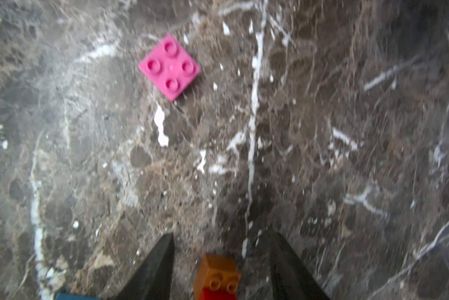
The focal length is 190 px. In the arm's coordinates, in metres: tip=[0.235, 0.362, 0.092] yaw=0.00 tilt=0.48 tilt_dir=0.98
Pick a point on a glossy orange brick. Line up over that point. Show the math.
Glossy orange brick: at (218, 272)
Going straight down, the gripper lands at: (194, 187)
Error right in the picture ≈ 0.017 m
Error up in the picture ≈ -0.064 m
Picture right, in the arm's axes = (cos(yaw), sin(yaw)) = (cos(0.00), sin(0.00)) = (1.000, 0.000)
Picture up, in the arm's axes = (-sin(yaw), cos(yaw)) = (0.000, 1.000)
Move = error right · picture right + error up · picture up = 0.017 · (1.000, 0.000) + (-0.064) · (0.000, 1.000) = (0.017, -0.064) m
New position = tip + move = (0.235, 0.362) + (0.017, -0.064) = (0.252, 0.298) m
Distance to move = √(0.017² + (-0.064)²) = 0.066 m
Lined up to begin with (within 0.02 m)? 0.066 ≥ 0.02, so no
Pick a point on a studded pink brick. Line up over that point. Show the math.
Studded pink brick: at (170, 66)
Going straight down, the gripper lands at: (194, 187)
Error right in the picture ≈ -0.021 m
Error up in the picture ≈ 0.091 m
Picture right, in the arm's axes = (cos(yaw), sin(yaw)) = (cos(0.00), sin(0.00)) = (1.000, 0.000)
Picture up, in the arm's axes = (-sin(yaw), cos(yaw)) = (0.000, 1.000)
Move = error right · picture right + error up · picture up = -0.021 · (1.000, 0.000) + 0.091 · (0.000, 1.000) = (-0.021, 0.091) m
New position = tip + move = (0.235, 0.362) + (-0.021, 0.091) = (0.214, 0.453) m
Distance to move = √((-0.021)² + 0.091²) = 0.093 m
Lined up to begin with (within 0.02 m)? 0.093 ≥ 0.02, so no
